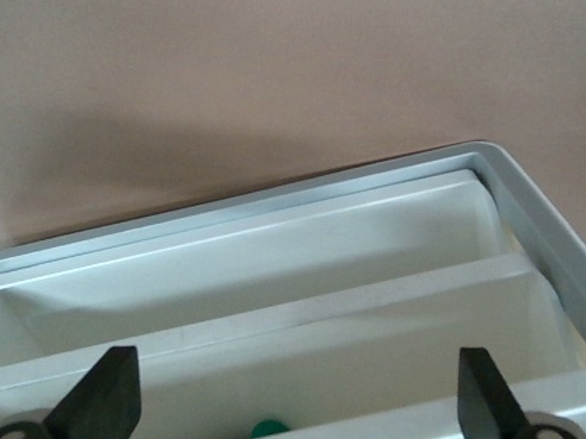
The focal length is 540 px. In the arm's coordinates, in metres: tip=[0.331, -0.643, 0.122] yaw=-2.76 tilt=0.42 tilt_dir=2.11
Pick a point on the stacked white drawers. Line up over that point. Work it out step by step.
Stacked white drawers: pixel (259, 322)
Going straight down, the gripper lands at: (293, 176)
Error right in the picture: about -0.015 m
Error up in the picture: about -0.020 m
Picture right, in the arm's axes = (cos(yaw), sin(yaw)) = (cos(-2.76), sin(-2.76)) = (-0.928, -0.372)
Picture up, in the arm's axes = (-sin(yaw), cos(yaw)) = (0.372, -0.928)
Move = error right * picture right + error up * picture up = -0.015 * (-0.928, -0.372) + (-0.020) * (0.372, -0.928) = (0.006, 0.024) m
New position = tip + move = (0.331, -0.643) + (0.006, 0.024) = (0.337, -0.619) m
Length of the move = sqrt(0.006^2 + 0.024^2) = 0.025 m
Already lined up (within 0.02 m)? 0.025 >= 0.02, so no
